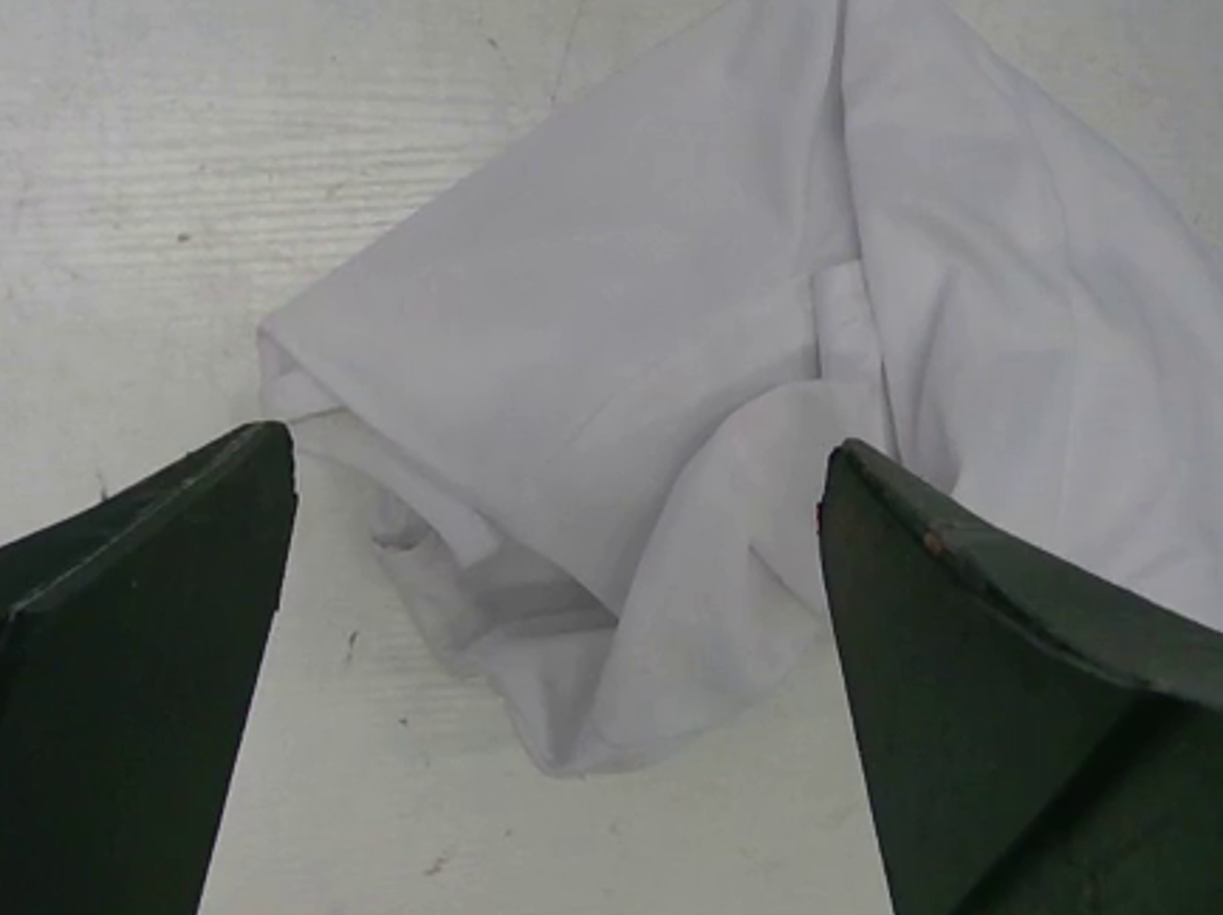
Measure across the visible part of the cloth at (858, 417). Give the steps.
Actual size ≈ 28.1 cm
Edges: (488, 675), (1165, 204)
Size in the image = sqrt((1165 - 488)^2 + (675 - 204)^2) = 825 px
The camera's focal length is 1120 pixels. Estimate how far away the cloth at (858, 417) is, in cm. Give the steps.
Depth = focal length * actual size / size in the image = 1120 * 28.1 / 825 = 38.1 cm
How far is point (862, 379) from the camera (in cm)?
33.1
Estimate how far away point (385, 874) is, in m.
0.350
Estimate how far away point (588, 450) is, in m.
0.354
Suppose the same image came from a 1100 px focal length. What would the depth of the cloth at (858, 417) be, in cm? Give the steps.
Depth = focal length * actual size / size in the image = 1100 * 28.1 / 825 = 37.5 cm
